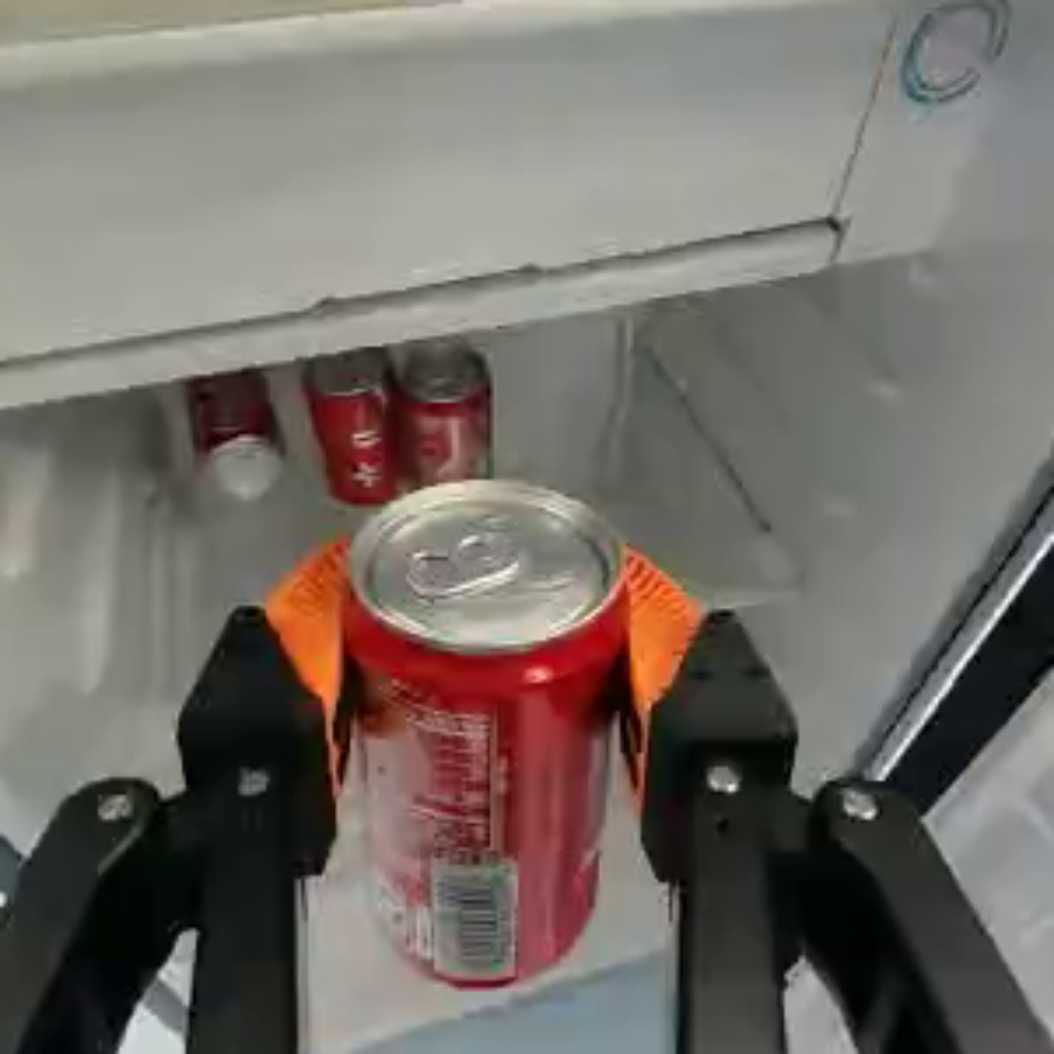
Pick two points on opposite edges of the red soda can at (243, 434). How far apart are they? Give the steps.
Real span: about 5.6 cm
Edges: (193, 443), (279, 429)
Apparent span = sqrt((279 - 193)^2 + (443 - 429)^2) = 87 px
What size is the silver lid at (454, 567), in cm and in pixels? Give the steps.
Real span: about 5.3 cm
Edges: (351, 567), (621, 567)
Apparent span = 621 - 351 = 270 px
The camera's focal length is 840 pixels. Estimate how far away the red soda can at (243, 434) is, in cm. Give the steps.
Distance = focal length * real span / apparent span = 840 * 5.6 / 87 = 54.1 cm
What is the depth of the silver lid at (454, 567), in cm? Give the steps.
Distance = focal length * real span / apparent span = 840 * 5.3 / 270 = 16.5 cm
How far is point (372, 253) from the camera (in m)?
0.27
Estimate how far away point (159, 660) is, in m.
0.48
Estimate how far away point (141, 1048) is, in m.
0.67
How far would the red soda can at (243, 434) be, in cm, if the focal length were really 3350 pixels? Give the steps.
Distance = focal length * real span / apparent span = 3350 * 5.6 / 87 = 215.6 cm
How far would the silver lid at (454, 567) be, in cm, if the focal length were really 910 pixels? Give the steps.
Distance = focal length * real span / apparent span = 910 * 5.3 / 270 = 17.9 cm
